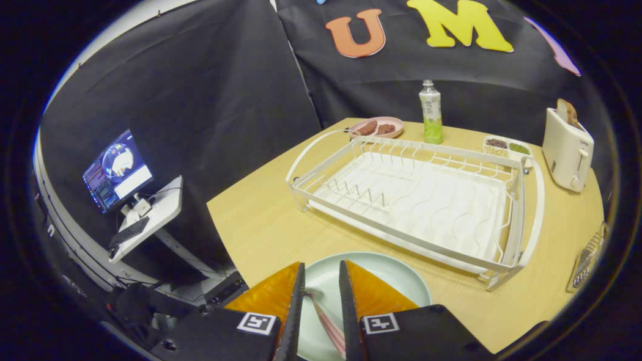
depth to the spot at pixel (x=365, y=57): 69.6 cm
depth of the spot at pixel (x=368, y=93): 82.0 cm
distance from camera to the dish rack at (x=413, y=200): 33.6 cm
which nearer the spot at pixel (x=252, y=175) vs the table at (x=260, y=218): the table at (x=260, y=218)
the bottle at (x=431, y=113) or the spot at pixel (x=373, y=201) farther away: the bottle at (x=431, y=113)
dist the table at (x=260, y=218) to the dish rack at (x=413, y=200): 31.6 cm
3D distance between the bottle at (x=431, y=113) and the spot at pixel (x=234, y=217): 59.3 cm
